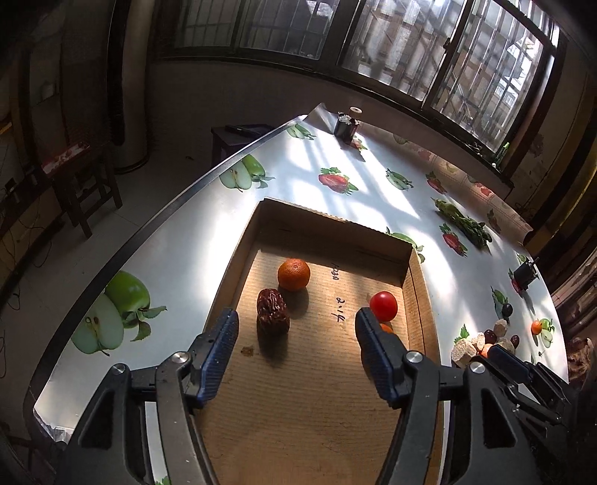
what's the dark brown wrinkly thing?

it looks like a dried date

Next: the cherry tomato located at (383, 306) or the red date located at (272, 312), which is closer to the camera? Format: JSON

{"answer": "red date"}

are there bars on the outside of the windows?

yes, you can see bars through the glass.

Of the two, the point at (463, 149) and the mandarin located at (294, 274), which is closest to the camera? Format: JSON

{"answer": "mandarin located at (294, 274)"}

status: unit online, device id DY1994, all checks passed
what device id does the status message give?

DY1994

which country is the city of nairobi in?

nairobi is in kenya.

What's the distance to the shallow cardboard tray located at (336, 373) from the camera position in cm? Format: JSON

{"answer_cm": 17.8}

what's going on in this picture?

a robot's grippers reach over a table with a fruit-patterned cover, where an open cardboard box holds a few pieces of fruit.

